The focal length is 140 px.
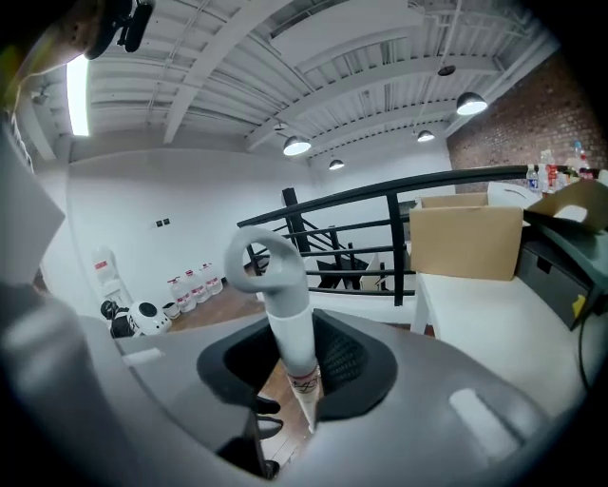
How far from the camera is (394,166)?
14.689 feet

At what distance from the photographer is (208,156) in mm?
2297

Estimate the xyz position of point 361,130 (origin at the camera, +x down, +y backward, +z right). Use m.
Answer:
(-3.133, -3.350, 1.744)

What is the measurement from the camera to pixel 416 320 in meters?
0.408

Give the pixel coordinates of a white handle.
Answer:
[285,327]

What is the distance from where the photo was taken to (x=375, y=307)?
987 mm

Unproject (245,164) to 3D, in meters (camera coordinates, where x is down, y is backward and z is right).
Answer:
(-1.805, -3.058, -1.306)

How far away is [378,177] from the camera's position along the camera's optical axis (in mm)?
4904

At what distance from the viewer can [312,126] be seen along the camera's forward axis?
10.565ft

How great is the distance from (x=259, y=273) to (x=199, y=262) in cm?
140.2

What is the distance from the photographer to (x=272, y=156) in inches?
150.97

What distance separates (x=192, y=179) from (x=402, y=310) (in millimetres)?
3340

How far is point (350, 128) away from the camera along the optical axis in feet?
11.014

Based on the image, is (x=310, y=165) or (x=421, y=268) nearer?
(x=421, y=268)

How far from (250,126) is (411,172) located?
548.5cm

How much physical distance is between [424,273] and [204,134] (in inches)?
143.21

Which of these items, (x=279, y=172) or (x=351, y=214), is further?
(x=351, y=214)

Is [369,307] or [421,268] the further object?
[369,307]
